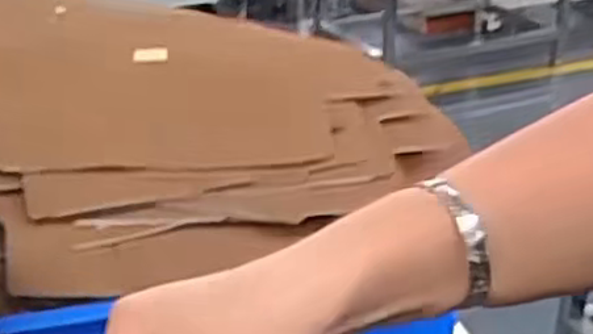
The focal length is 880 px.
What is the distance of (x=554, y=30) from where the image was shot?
2654 mm

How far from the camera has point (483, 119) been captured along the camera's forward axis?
2.467 meters

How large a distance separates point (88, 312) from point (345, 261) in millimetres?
295

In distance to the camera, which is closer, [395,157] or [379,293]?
[379,293]

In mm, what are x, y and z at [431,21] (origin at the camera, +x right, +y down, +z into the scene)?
(423, -462, 2873)

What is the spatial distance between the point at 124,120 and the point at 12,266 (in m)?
0.136

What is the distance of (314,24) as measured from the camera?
2743mm

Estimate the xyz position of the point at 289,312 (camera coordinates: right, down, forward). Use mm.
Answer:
(-3, 57, 352)

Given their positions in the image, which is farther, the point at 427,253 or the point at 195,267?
the point at 195,267

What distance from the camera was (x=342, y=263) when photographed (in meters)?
0.359

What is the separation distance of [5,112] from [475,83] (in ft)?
6.775

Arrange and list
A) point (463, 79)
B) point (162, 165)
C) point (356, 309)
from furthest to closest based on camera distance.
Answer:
point (463, 79), point (162, 165), point (356, 309)

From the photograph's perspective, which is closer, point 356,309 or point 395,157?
point 356,309

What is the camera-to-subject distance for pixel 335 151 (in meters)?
0.671

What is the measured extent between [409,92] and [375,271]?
1.236 feet

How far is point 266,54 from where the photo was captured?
0.699 m

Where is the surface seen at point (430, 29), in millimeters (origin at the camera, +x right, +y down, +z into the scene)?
(423, -441, 2900)

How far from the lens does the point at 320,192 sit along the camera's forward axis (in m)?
0.669

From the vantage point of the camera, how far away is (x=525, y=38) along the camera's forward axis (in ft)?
8.812

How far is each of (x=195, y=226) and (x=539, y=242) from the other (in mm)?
321

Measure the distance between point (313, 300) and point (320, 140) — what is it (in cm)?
32.0

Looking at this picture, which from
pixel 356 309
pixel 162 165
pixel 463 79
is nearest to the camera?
pixel 356 309

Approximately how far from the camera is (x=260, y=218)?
0.664m
